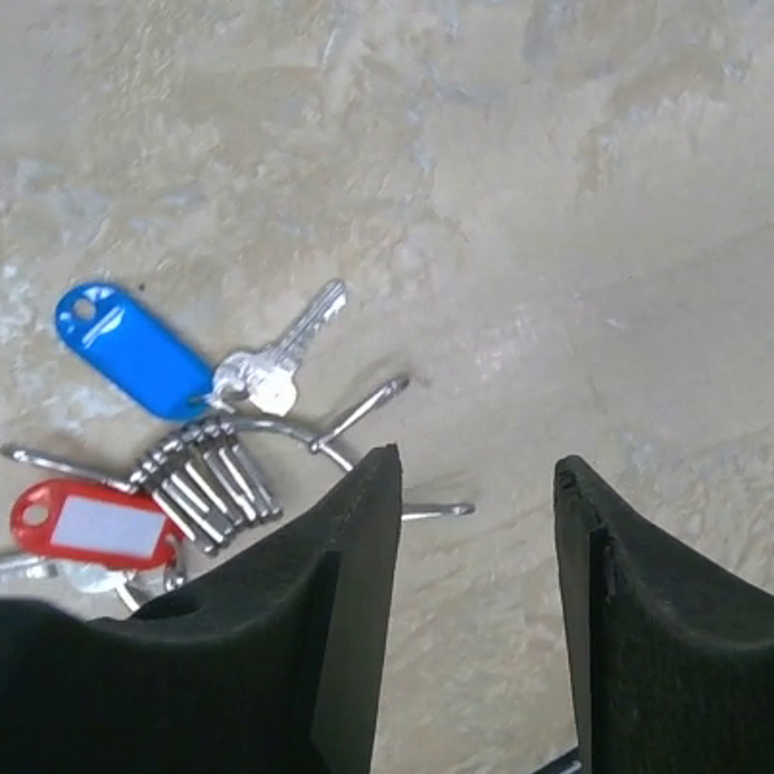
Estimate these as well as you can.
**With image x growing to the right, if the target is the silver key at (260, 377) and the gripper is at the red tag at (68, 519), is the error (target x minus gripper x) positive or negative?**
Positive.

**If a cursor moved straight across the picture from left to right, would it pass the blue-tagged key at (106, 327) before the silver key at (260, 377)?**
Yes.

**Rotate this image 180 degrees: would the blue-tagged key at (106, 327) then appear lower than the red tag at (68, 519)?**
Yes.

